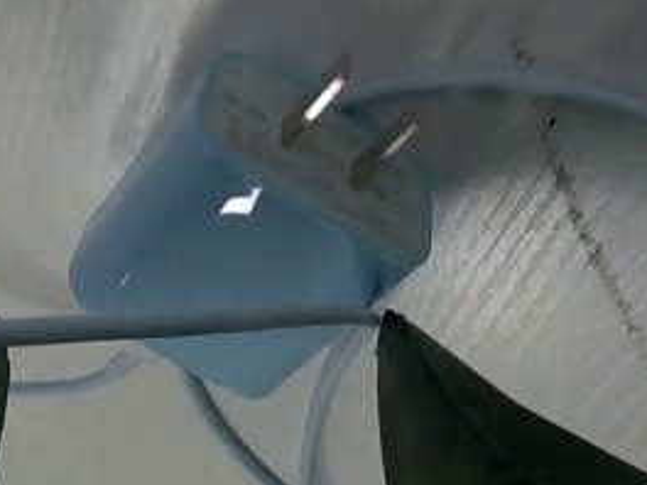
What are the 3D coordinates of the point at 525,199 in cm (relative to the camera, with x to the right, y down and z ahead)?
(3.2, -0.7, 15.9)

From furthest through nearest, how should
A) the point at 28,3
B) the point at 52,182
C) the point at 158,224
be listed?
the point at 52,182
the point at 28,3
the point at 158,224

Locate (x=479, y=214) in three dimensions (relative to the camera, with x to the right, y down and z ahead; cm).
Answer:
(2.5, -0.5, 16.2)

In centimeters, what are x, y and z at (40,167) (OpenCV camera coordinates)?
(-5.4, -1.4, 17.9)

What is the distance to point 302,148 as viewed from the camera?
13.7cm

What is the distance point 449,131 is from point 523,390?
0.06m

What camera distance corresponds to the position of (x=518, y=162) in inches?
6.12

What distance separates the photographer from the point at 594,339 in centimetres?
17.1

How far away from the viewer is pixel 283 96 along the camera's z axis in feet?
0.47

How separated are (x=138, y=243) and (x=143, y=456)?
0.322ft

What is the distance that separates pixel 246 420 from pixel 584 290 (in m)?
0.08

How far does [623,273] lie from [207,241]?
71 mm

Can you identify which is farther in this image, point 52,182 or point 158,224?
point 52,182

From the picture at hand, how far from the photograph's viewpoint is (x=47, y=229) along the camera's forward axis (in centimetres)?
18.7

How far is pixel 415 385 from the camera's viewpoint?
0.12 metres

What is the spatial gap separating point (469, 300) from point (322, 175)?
0.05 metres

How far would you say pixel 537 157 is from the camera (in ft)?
0.51

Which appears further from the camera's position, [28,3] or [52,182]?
[52,182]

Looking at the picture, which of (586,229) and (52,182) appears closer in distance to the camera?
(586,229)

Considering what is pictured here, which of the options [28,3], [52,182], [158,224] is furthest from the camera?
[52,182]

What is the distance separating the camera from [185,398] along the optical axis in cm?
20.6

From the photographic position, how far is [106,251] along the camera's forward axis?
13.9 centimetres
